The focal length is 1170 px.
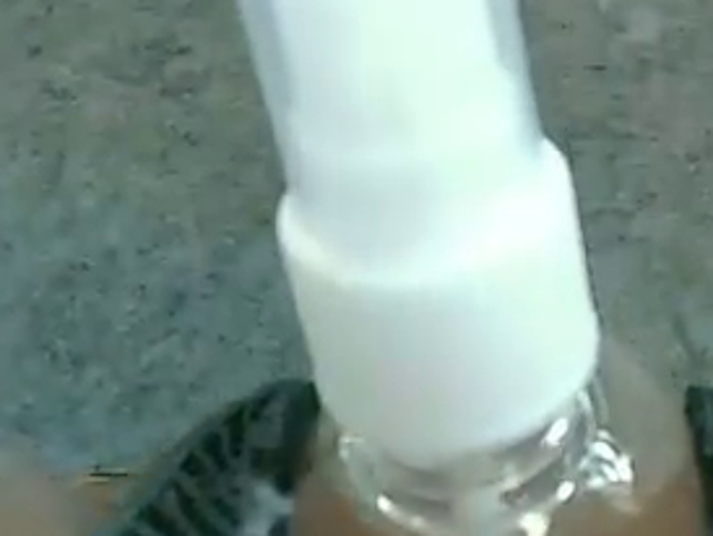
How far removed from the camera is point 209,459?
0.354ft

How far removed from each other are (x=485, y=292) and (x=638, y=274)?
0.478 ft

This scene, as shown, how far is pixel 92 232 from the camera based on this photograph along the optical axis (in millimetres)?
263

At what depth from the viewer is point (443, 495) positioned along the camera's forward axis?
0.105 meters

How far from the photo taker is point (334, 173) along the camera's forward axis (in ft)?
0.284

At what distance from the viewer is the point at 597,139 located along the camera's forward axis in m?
0.252

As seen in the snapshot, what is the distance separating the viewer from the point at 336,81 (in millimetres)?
83

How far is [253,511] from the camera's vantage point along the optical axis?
10.5 cm

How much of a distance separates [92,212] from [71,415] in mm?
51

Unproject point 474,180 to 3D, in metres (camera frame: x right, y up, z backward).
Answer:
(0.009, 0.006, -0.086)

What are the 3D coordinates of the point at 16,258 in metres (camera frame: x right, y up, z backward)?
(-0.070, 0.002, -0.262)

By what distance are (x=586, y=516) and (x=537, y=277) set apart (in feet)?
0.090

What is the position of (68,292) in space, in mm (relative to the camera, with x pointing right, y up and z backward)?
(-58, -5, -253)

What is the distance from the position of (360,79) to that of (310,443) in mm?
42

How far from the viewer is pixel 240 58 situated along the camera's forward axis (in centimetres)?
28.9

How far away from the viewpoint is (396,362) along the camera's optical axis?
0.309 feet
